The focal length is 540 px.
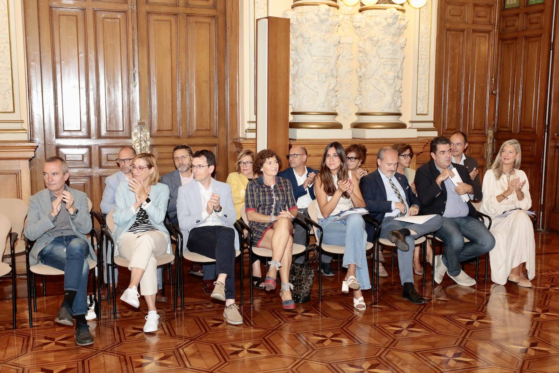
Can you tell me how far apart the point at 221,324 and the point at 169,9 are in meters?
3.90

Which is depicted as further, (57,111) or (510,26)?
(510,26)

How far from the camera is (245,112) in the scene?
250 inches

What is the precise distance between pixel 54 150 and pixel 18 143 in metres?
0.77

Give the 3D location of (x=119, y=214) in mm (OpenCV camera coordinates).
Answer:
(-1226, 216, 4168)

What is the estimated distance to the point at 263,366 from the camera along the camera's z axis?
11.0 ft

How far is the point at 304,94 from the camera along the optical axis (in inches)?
239

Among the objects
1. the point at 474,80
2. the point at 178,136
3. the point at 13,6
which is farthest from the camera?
the point at 474,80

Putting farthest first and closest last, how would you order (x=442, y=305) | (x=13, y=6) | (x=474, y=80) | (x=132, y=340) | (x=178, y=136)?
(x=474, y=80) > (x=178, y=136) > (x=13, y=6) > (x=442, y=305) > (x=132, y=340)

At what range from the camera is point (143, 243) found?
3980 mm

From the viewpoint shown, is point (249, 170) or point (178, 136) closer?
point (249, 170)

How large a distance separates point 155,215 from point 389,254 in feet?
9.87

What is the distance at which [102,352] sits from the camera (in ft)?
11.6

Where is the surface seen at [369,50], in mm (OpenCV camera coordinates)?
(1045, -1586, 6344)

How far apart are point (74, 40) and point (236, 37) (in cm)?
181

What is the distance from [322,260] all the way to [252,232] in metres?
1.17

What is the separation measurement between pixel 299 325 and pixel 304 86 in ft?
9.68

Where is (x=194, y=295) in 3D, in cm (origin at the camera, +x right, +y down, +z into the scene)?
(-73, 94, 468)

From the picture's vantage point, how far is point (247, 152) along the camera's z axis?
17.0ft

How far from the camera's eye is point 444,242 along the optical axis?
4.96m

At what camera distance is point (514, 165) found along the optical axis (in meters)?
5.34

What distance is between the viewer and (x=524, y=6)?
742 cm
